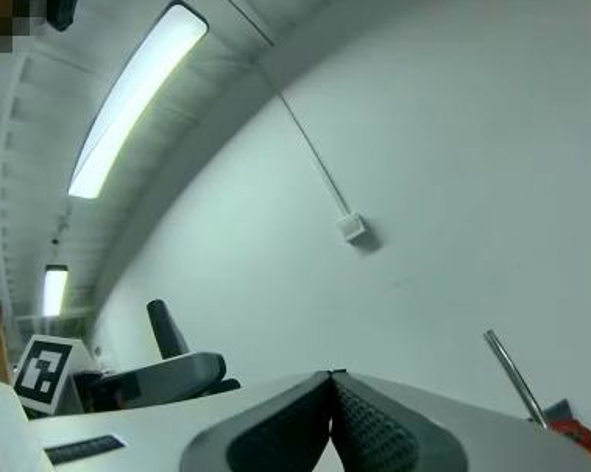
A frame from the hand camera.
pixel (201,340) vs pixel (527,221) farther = pixel (201,340)
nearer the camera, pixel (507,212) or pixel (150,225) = pixel (507,212)
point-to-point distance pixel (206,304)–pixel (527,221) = 157.5 cm
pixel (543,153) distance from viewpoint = 53.5 cm
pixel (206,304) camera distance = 133.8 cm
